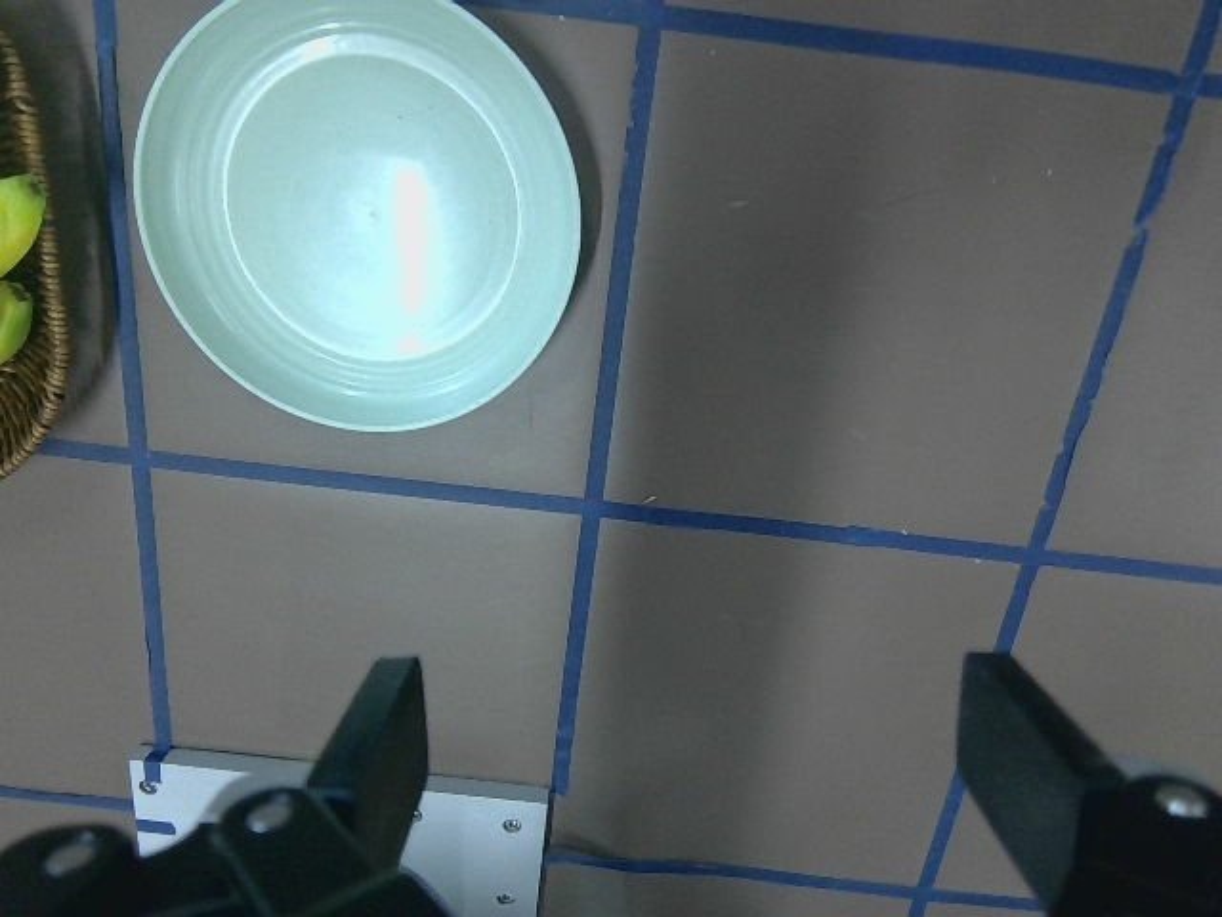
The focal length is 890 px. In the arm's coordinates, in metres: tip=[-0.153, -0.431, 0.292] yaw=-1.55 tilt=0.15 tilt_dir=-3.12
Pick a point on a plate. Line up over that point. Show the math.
Plate: pixel (358, 211)
Going straight down, the gripper lands at: (662, 322)
Offset right in the image ~ -0.140 m
Offset up in the image ~ 0.055 m
Image right, in the arm's axes = (cos(yaw), sin(yaw)) = (cos(-1.55), sin(-1.55)) = (0.021, -1.000)
Image up, in the arm's axes = (-sin(yaw), cos(yaw)) = (1.000, 0.021)
Move = offset right * image right + offset up * image up = -0.140 * (0.021, -1.000) + 0.055 * (1.000, 0.021) = (0.052, 0.141) m
New position = tip + move = (-0.153, -0.431) + (0.052, 0.141) = (-0.101, -0.290) m
Distance to move = sqrt(0.052**2 + 0.141**2) = 0.150 m
Lined up already (within 0.02 m)? 0.150 >= 0.02, so no
